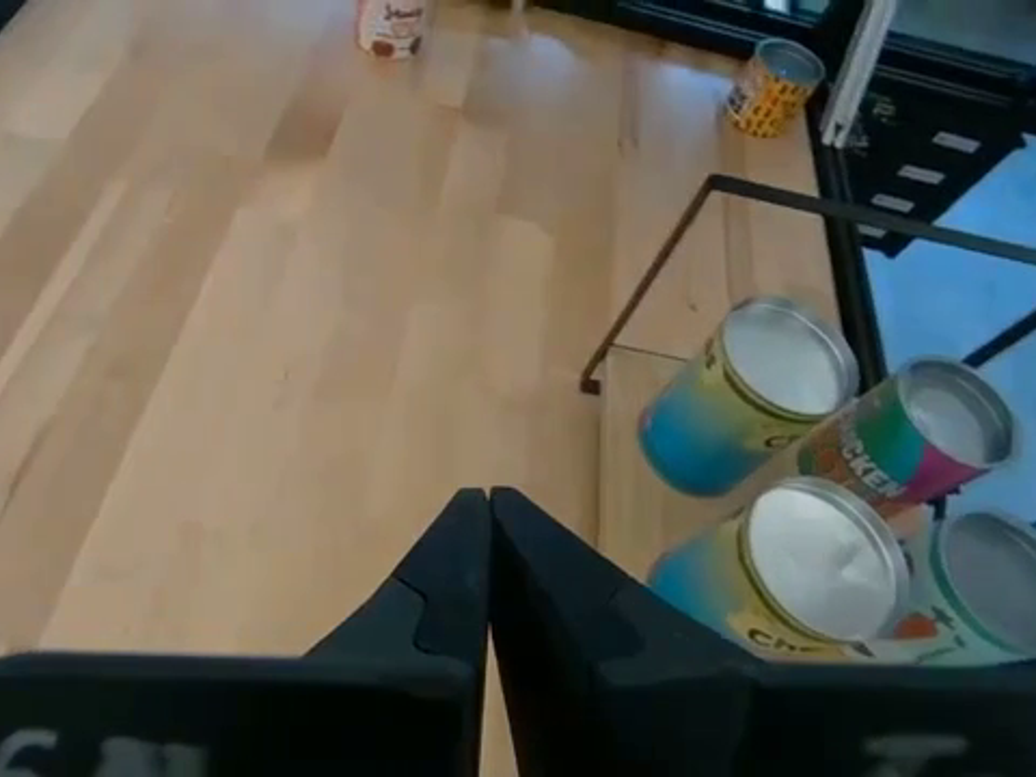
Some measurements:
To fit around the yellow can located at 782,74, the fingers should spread 6.0 cm.
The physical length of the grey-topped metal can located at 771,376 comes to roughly 11.4 cm.
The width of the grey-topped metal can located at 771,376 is 6.1 cm.
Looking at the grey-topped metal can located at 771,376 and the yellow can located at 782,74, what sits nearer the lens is the grey-topped metal can.
